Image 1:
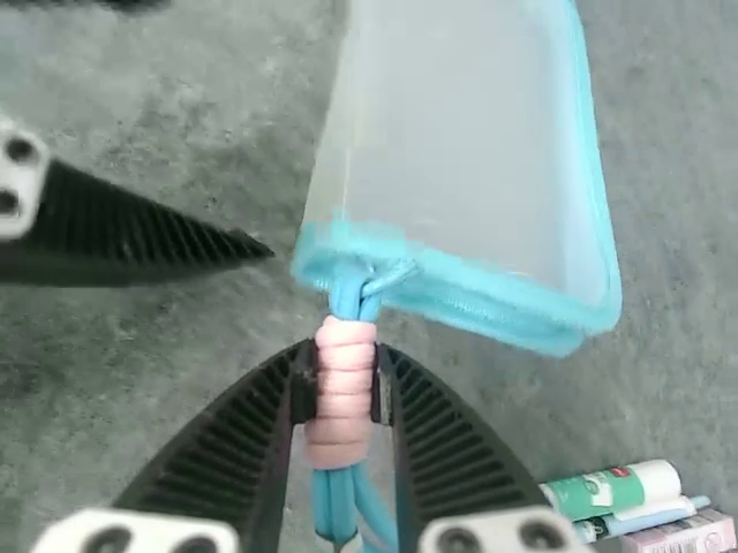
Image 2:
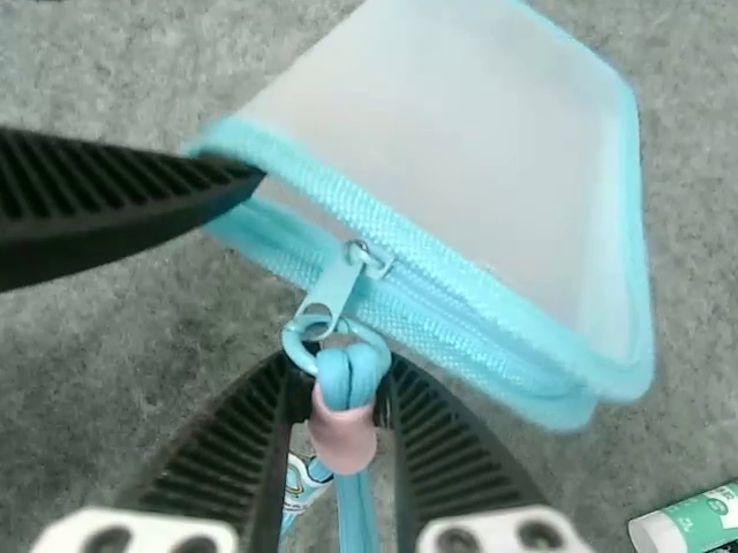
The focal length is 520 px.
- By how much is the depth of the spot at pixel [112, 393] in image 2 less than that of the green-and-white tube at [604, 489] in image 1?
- 4.5 cm.
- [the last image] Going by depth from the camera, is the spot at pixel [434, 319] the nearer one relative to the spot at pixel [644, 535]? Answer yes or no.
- Yes.
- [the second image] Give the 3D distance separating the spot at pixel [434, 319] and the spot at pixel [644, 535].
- 14.9 cm.
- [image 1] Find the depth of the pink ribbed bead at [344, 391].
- 12.4 cm.
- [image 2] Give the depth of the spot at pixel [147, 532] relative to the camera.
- 7.0 cm.
